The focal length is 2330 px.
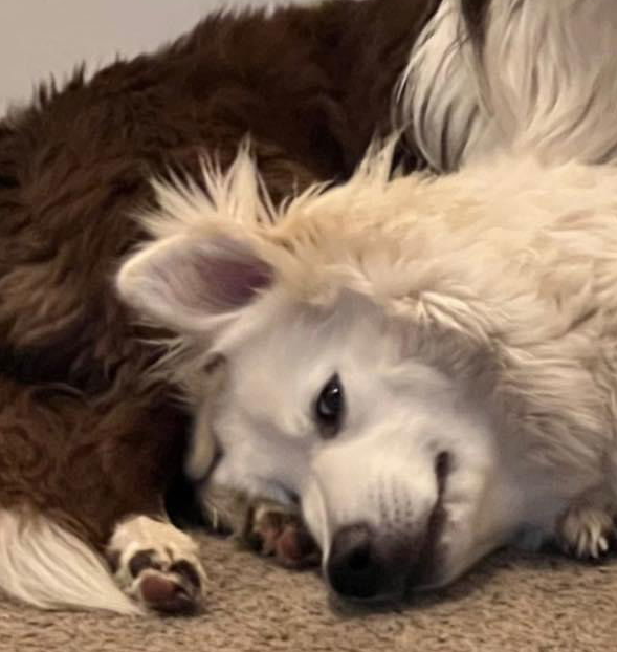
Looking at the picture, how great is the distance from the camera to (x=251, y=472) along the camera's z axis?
2089 mm

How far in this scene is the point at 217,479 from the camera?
212cm

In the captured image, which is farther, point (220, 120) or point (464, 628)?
point (220, 120)

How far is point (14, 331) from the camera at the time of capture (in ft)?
7.03

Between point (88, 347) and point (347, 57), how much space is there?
1.47 ft

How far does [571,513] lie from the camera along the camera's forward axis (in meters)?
2.05

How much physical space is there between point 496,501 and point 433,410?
0.32 ft

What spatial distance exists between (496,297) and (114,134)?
0.43 m

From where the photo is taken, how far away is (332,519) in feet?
6.41

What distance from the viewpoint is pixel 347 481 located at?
1961mm

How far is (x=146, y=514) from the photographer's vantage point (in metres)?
2.07

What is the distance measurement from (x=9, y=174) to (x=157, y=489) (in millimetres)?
363

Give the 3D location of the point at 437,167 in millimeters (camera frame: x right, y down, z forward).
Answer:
(126, -155, 2273)

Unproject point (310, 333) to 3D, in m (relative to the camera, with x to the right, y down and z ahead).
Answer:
(0.00, 0.01, 2.04)

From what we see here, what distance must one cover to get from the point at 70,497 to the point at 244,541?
0.55 feet

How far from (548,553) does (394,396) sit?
7.9 inches

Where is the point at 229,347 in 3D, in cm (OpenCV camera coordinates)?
(-7, 2, 207)

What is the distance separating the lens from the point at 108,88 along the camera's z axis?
90.5 inches

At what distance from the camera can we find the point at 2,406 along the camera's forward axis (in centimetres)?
211
